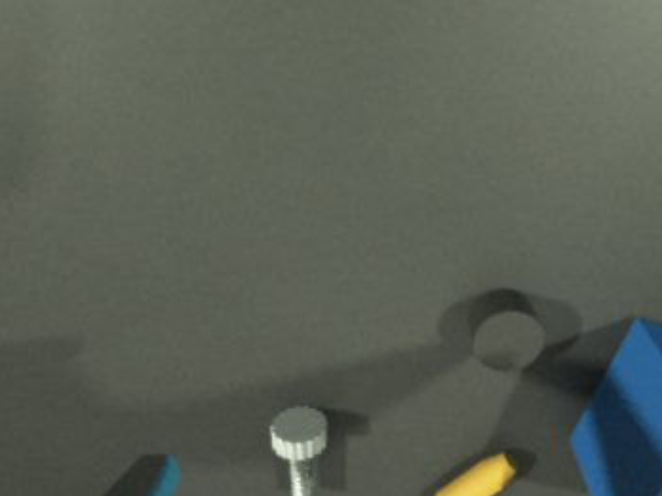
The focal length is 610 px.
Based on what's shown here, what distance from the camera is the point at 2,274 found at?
0.518 ft

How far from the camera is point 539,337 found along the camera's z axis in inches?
5.50

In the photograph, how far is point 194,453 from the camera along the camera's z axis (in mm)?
178

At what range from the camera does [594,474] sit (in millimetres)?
147

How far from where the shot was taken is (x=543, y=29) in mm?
123

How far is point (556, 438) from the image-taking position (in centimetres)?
16.7

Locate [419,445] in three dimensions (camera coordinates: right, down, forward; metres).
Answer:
(0.026, 0.057, 0.171)

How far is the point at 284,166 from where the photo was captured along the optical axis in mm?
140

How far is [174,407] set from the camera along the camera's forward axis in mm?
171
